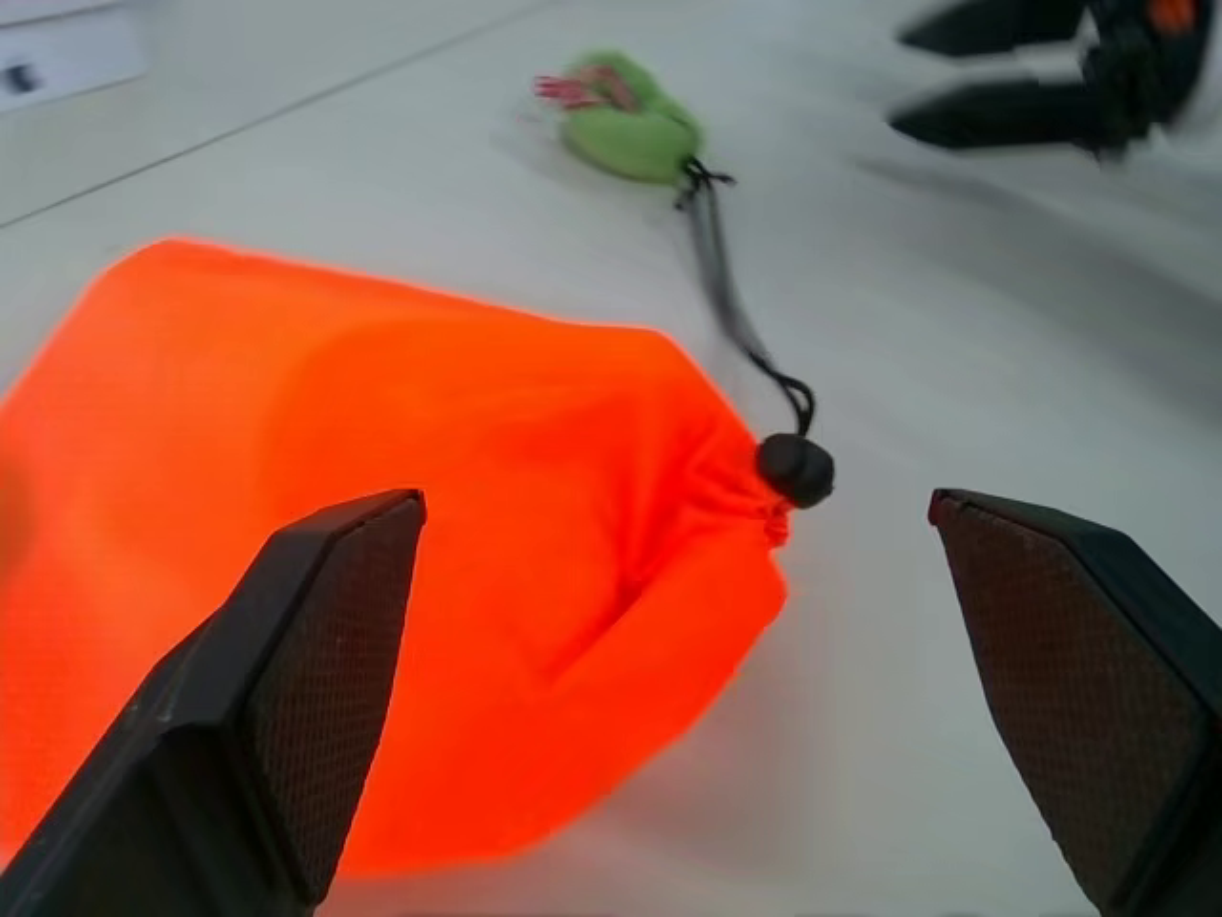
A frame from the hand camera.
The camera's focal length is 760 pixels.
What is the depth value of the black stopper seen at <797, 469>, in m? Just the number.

0.151

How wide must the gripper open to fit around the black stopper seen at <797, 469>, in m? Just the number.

0.017

